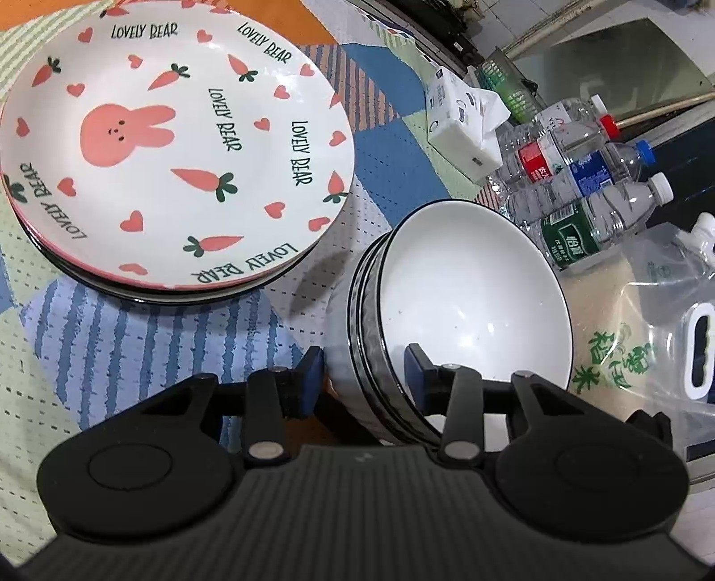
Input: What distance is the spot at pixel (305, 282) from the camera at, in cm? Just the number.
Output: 19.8
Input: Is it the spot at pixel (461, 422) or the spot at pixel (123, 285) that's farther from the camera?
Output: spot at pixel (123, 285)
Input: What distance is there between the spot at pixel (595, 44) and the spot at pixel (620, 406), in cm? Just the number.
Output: 108.3
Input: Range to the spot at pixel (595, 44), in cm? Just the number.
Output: 65.4
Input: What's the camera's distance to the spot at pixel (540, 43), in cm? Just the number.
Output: 83.1
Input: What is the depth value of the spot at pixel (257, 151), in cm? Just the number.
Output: 17.5
